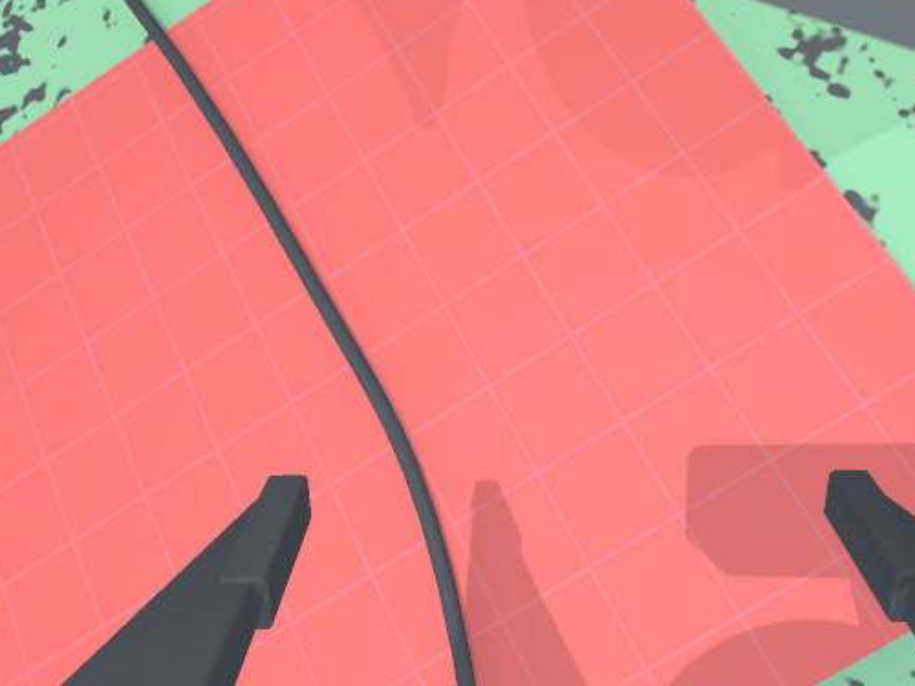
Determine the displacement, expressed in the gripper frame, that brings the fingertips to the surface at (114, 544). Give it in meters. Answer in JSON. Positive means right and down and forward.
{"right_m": -0.125, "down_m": 0.078, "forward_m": 0.084}
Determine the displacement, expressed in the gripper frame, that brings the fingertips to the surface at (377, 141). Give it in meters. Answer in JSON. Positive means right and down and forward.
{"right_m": -0.049, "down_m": -0.032, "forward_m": 0.131}
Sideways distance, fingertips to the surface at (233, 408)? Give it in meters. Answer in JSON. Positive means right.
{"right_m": -0.090}
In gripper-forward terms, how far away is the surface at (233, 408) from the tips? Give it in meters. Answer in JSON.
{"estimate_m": 0.097}
